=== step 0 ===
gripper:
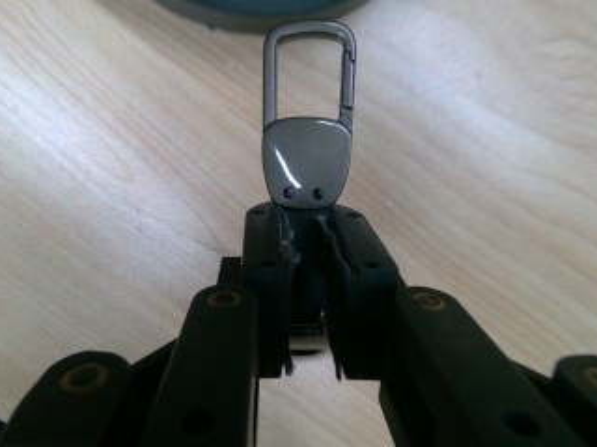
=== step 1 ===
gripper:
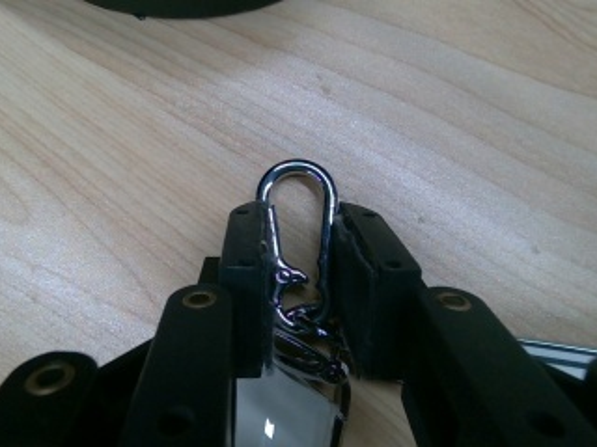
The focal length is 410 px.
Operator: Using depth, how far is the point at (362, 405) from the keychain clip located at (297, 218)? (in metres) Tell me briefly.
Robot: Close to 0.05 m.
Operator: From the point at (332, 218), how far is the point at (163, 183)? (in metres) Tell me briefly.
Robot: Roughly 0.05 m in a straight line.
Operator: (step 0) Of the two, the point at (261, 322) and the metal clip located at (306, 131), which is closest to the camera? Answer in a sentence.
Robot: The point at (261, 322) is in front.
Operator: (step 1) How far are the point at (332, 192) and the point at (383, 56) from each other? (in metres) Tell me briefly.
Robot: Close to 0.04 m.
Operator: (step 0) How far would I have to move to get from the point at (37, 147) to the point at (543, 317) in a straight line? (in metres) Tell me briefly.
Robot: About 0.24 m.
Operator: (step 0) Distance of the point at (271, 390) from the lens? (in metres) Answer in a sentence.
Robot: It's roughly 0.19 m from the lens.
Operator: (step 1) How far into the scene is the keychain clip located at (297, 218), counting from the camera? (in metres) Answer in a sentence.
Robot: Its depth is about 0.10 m.
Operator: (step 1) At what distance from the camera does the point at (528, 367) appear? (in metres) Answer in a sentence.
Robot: Its depth is about 0.06 m.
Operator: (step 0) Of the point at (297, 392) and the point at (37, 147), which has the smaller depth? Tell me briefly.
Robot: The point at (37, 147), by the look of it.
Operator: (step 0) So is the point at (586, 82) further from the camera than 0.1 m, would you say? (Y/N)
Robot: Y.
